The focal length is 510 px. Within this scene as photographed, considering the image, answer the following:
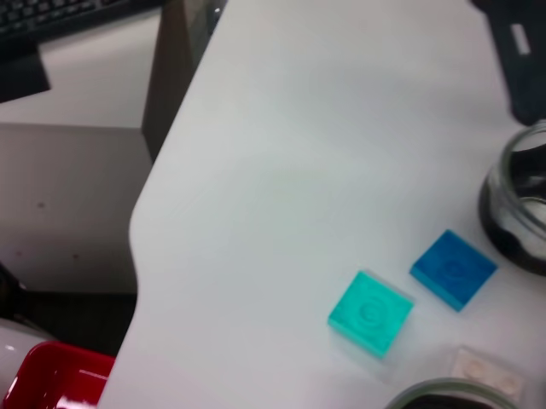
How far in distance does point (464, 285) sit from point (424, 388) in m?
0.076

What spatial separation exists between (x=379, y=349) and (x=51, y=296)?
93.4cm

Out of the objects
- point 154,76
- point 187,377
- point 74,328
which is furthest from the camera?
point 74,328

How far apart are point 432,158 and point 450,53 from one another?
0.335ft

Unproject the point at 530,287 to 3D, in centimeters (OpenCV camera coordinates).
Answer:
(13.5, 4.4, 27.9)

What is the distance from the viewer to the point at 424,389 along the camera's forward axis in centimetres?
21.1

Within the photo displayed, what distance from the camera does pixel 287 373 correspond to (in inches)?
9.98

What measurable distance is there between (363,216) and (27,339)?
0.670m

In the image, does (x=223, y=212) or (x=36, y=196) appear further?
(x=36, y=196)

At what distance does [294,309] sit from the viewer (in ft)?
0.886

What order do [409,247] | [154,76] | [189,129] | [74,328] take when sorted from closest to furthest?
[409,247], [189,129], [154,76], [74,328]

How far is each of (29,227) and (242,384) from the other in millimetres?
650

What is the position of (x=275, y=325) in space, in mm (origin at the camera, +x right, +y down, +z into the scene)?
(-1, 62, 266)

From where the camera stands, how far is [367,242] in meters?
0.292

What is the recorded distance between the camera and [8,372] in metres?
0.737

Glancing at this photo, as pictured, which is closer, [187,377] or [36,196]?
[187,377]

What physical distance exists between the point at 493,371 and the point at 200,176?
190mm

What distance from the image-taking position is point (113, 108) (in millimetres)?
603

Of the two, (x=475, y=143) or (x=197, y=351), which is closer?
(x=197, y=351)

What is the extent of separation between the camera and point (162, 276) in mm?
278

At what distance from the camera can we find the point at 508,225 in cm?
26.4

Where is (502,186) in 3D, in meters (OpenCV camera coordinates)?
(0.112, -0.010, 0.262)

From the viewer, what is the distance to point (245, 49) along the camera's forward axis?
37.2cm
